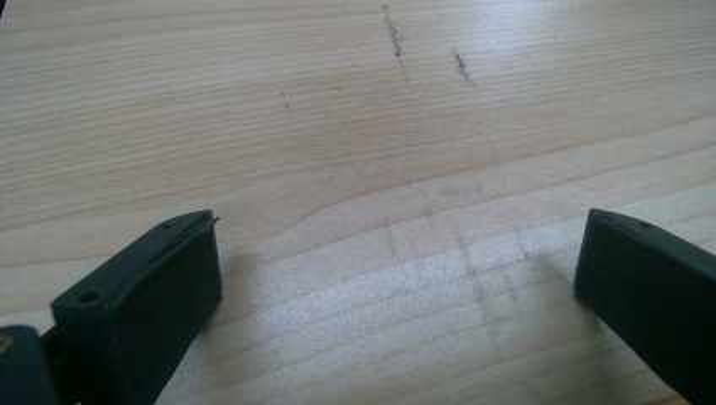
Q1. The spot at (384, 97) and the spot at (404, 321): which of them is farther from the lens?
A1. The spot at (384, 97)

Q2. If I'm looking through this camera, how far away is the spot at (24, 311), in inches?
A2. 4.0 in

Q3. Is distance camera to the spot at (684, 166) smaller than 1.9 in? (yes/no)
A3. No

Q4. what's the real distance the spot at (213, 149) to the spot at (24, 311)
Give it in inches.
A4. 2.7 in

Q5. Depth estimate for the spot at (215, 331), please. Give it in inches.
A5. 3.9 in

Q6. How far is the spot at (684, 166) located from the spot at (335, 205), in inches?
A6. 4.4 in

